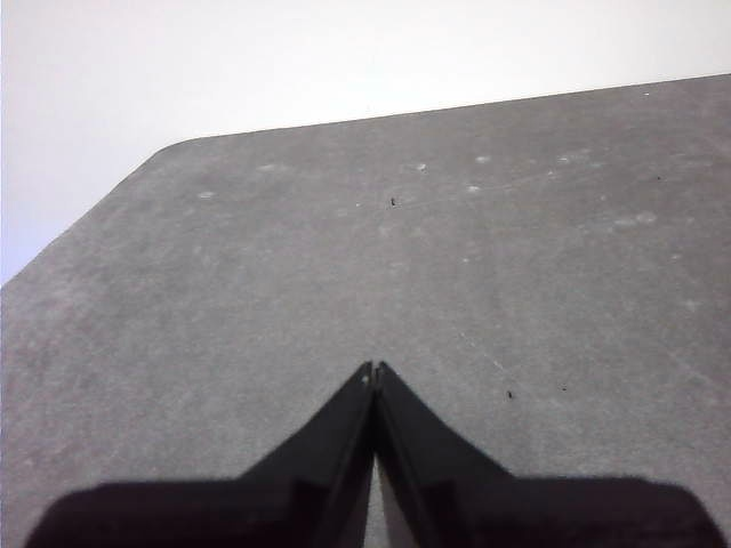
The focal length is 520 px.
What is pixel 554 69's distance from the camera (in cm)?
67.5

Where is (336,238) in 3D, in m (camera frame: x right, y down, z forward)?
(-0.032, -0.032, 0.445)

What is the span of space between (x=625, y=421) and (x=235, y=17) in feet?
2.137

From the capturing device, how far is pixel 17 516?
253 mm

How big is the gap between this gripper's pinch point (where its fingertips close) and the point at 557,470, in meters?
0.143

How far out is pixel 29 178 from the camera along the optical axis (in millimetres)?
795

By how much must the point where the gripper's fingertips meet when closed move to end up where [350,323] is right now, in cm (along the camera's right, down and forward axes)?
(-1.6, 0.6, 21.1)

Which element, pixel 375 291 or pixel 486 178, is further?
pixel 486 178

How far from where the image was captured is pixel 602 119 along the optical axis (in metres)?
0.591

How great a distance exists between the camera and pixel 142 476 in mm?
264

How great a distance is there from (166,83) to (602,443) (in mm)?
705

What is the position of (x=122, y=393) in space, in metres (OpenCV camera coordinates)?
(-0.153, 0.072, 0.318)

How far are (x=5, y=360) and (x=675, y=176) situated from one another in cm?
54.4

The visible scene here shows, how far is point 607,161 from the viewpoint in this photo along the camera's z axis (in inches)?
19.42

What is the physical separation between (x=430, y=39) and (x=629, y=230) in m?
0.404

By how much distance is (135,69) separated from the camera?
70.9cm

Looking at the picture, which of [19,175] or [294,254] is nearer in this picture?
[294,254]

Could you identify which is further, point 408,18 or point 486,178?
point 408,18

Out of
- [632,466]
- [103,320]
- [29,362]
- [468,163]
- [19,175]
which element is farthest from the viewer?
[19,175]

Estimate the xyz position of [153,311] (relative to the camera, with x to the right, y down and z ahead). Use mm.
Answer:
(-165, 27, 389)

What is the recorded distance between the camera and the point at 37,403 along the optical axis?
321 millimetres

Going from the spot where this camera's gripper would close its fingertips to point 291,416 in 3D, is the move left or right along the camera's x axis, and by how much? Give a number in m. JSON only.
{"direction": "left", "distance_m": 0.045}

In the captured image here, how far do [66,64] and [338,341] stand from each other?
64.2 centimetres

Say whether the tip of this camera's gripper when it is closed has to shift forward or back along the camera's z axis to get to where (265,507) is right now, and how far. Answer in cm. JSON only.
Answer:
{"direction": "back", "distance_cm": 7.9}

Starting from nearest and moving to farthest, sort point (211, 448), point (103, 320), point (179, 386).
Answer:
point (211, 448) < point (179, 386) < point (103, 320)

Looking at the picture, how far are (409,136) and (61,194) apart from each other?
21.87 inches

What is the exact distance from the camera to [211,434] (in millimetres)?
280
